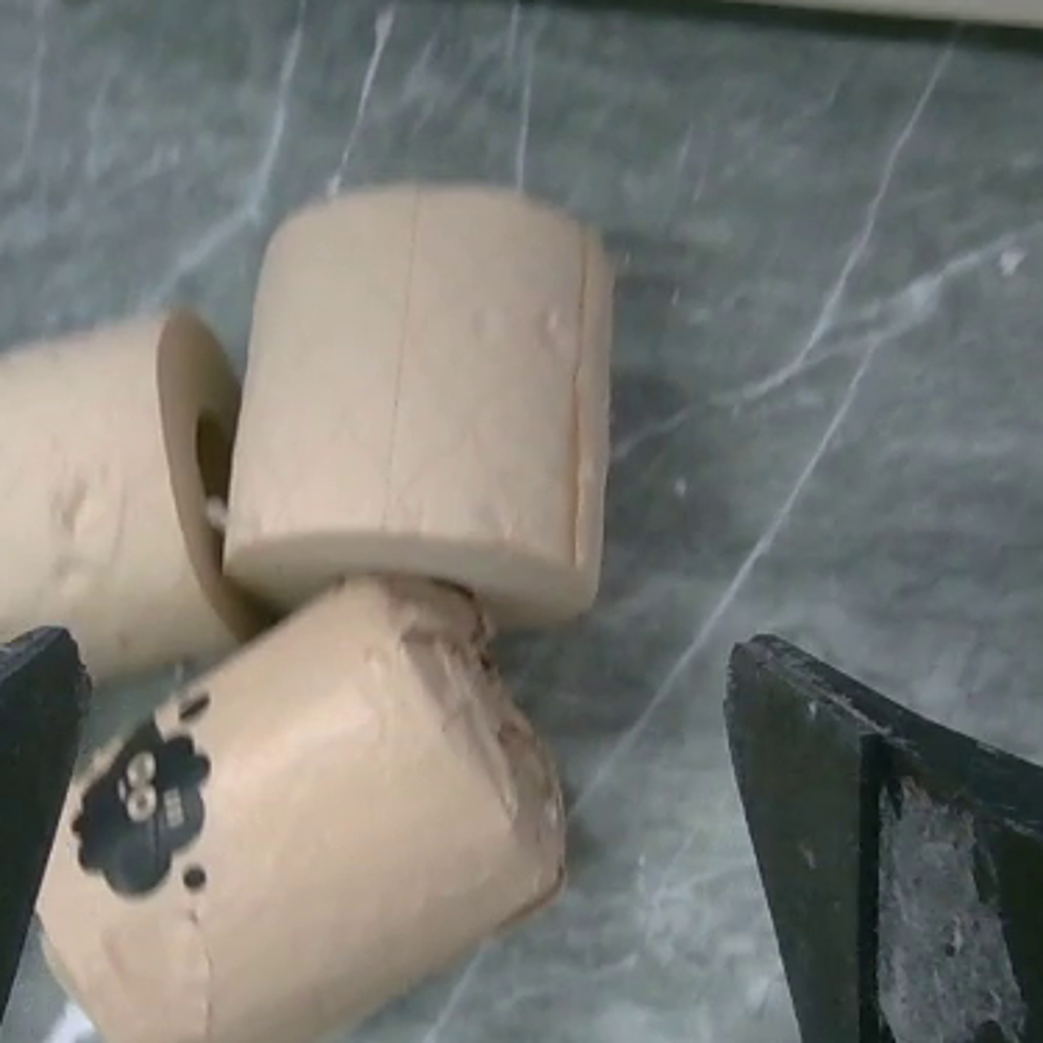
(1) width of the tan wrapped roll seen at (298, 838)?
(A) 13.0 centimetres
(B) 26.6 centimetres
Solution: A
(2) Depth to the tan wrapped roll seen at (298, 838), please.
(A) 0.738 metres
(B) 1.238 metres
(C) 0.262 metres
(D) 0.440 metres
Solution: C
